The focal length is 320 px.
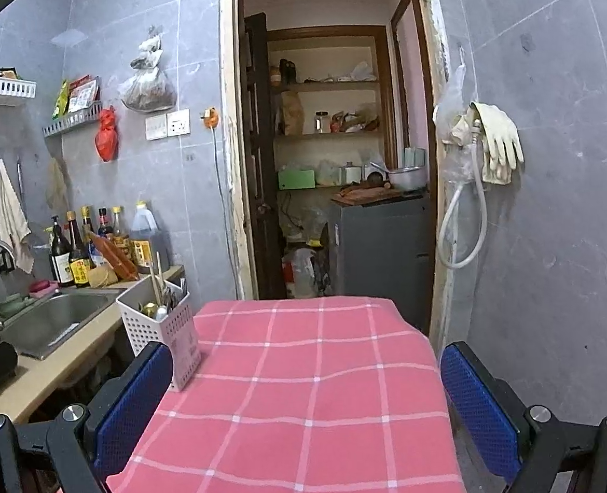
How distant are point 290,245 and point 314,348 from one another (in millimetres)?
1718

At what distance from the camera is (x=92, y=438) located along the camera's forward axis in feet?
0.19

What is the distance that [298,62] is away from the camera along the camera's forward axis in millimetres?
2123

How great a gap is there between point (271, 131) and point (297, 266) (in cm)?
85.0

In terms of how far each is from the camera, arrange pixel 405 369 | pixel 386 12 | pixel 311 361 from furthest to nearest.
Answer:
pixel 386 12
pixel 311 361
pixel 405 369

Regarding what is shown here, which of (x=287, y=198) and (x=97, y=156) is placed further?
(x=287, y=198)

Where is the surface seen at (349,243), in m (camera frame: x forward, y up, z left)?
(1.416, 0.012, -0.207)

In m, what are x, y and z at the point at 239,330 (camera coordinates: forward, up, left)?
(0.636, -0.175, 0.132)

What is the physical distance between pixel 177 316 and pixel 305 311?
293mm

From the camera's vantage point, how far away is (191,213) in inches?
41.46

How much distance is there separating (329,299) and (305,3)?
225.1 centimetres

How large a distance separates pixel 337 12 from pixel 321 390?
7.959 feet

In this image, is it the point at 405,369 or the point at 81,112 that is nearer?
the point at 405,369

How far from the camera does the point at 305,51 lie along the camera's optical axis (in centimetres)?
209.8

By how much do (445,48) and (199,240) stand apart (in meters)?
1.09

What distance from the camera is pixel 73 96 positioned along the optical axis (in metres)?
0.86

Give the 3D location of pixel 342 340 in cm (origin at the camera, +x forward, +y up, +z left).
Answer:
(57.5, -17.6, -7.2)

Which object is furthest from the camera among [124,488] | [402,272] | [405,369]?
[402,272]

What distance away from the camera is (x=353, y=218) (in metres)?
1.39

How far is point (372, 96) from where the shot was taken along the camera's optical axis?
219.3 cm

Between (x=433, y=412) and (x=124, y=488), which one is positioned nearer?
(x=124, y=488)

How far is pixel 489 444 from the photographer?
67mm

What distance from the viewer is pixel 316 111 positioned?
224.1 centimetres
